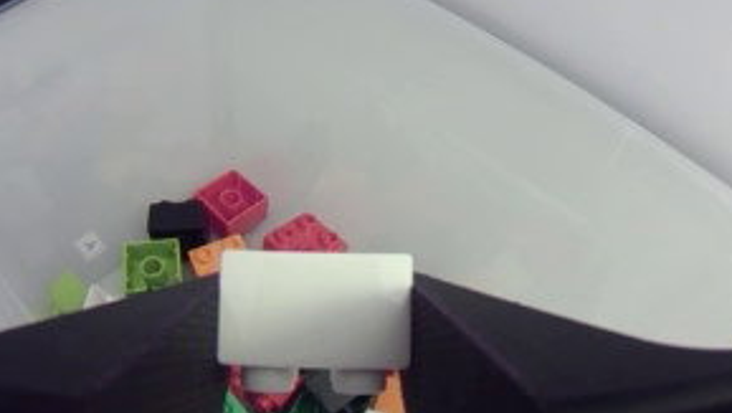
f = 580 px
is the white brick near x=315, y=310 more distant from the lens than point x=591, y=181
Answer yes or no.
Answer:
No.
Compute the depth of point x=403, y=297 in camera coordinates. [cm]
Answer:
9.4 cm.
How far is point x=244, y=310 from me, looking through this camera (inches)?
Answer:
3.6 in.
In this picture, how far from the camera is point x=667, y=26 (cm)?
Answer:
39.7 cm.
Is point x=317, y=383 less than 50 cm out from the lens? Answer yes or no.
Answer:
Yes.
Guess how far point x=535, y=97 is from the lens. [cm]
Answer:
19.1 cm.
